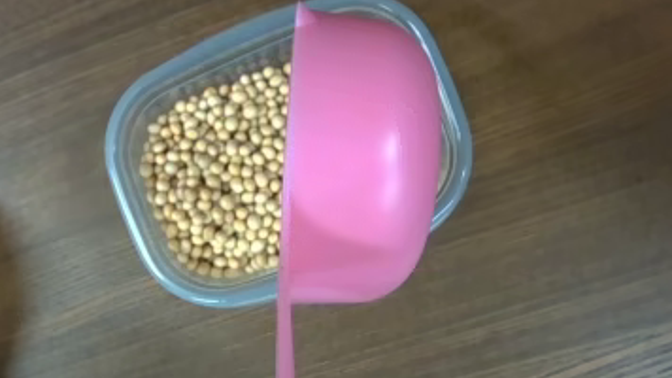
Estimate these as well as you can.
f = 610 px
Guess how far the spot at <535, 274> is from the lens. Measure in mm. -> 346 mm or so.
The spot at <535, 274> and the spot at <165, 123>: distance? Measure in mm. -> About 215 mm, straight-line.
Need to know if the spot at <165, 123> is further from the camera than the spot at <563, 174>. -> no
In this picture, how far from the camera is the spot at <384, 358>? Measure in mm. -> The camera is 343 mm from the spot at <384, 358>.
